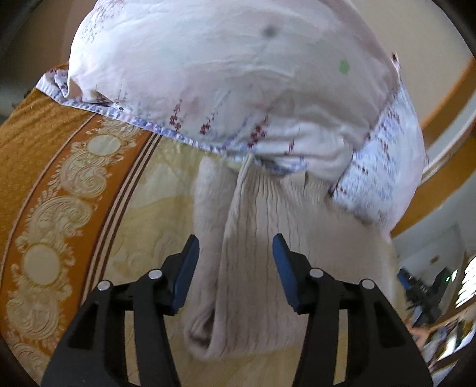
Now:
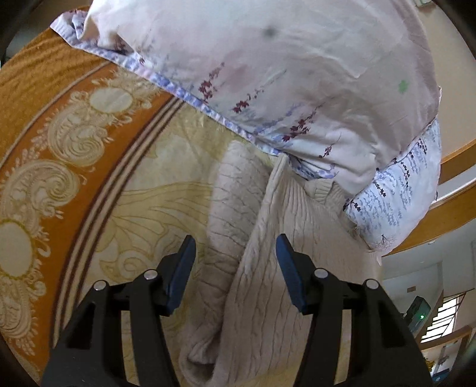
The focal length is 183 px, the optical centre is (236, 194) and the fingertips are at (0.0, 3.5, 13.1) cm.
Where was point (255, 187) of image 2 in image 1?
[226, 189]
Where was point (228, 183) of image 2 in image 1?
[203, 191]
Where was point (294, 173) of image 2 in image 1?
[269, 173]
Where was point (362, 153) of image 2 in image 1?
[327, 139]
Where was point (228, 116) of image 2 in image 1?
[198, 139]
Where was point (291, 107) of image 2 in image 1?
[244, 119]
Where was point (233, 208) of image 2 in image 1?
[210, 209]
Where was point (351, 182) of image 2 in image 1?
[325, 169]
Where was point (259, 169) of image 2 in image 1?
[227, 175]
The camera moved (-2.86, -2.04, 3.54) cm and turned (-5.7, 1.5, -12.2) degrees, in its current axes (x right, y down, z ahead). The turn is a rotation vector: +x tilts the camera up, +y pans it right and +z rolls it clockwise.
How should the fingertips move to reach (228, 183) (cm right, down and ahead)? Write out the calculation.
Match in image 1: (203, 191)
Lens distortion: small
Without the rotation = (203, 191) rotated by (5.7, -1.5, 12.2) degrees = (201, 165)
Parallax in x = 201 - 228 = -27 px
Pixels from centre = 201 - 236 = -35 px
Depth = (focal length · move right - pixels from centre · move ahead) / parallax = (183 · (-2.86) - (-35) · 3.54) / (-27) = (-523.38 - (-123.9)) / (-27) = -399.48 / (-27) = 14.8 cm
Right of the camera = (x - centre x) · depth / focal length = (228 - 236) · 14.8 / 183 = -0.6 cm
Down from the camera = (y - centre y) · depth / focal length = (183 - 194) · 14.8 / 183 = -0.9 cm
Offset = (right, down, depth) - fingertips = (-0.6, -0.9, 14.8) - (0.0, 3.5, 13.1) = (-0.6, -4.4, 1.7) cm
Would the fingertips close on that exact spot? no
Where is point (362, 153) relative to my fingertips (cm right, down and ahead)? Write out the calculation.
Match in image 1: (327, 139)
Lens distortion: too large to triangulate
Depth by eye ≈ 22.1 cm
Right of the camera ≈ 18.7 cm
Down from the camera ≈ -6.2 cm
Offset = (right, down, depth) - fingertips = (18.7, -6.2, 22.1) - (0.0, 3.5, 13.1) = (18.7, -9.7, 9.0) cm
Would the fingertips close on that exact spot? no
